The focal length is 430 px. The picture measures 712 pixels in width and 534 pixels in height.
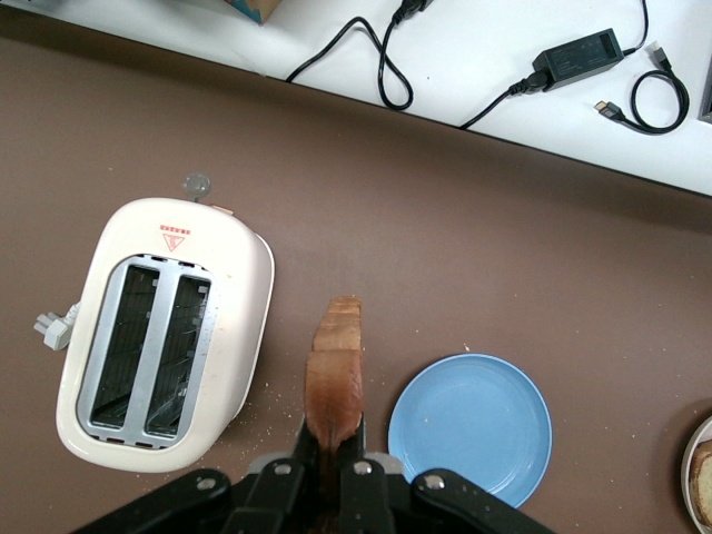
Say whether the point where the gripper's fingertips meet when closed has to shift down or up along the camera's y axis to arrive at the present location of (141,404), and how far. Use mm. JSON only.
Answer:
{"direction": "down", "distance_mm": 43}

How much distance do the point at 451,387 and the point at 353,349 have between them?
0.41 m

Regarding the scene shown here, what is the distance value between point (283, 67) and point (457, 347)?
41.3cm

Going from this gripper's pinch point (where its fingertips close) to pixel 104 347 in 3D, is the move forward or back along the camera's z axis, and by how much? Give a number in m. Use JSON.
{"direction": "forward", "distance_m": 0.176}

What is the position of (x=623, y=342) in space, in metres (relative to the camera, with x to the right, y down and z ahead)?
(0.347, 0.092, 0.563)

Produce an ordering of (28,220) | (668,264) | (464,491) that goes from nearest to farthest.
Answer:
(464,491), (28,220), (668,264)

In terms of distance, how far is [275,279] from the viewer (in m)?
0.52

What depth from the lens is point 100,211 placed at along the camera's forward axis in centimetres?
49.5

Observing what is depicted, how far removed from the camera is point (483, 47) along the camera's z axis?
57.1 cm

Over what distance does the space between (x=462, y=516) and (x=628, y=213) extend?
0.60 meters

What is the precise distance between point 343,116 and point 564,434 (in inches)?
19.31

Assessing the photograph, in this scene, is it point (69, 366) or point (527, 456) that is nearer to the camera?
point (69, 366)

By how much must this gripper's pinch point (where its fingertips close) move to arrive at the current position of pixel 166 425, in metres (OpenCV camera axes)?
(-0.149, 0.064, 0.189)

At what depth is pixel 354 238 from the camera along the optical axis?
0.53m

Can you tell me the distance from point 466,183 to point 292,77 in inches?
10.09

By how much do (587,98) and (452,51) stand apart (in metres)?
0.20

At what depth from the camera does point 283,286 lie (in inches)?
20.29

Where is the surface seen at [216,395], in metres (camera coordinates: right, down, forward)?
(-0.115, 0.099, 0.343)

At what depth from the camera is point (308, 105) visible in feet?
1.74

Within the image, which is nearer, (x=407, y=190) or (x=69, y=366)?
(x=69, y=366)

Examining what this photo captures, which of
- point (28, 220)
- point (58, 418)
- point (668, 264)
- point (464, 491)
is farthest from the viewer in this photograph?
point (668, 264)

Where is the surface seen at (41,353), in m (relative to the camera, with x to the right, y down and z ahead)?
(-0.357, 0.091, 0.480)

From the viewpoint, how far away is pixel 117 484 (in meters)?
0.48

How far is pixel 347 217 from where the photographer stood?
529mm

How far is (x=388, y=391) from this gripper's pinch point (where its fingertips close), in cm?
37.1

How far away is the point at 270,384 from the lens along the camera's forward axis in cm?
50.8

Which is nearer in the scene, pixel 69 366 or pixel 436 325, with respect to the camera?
pixel 69 366
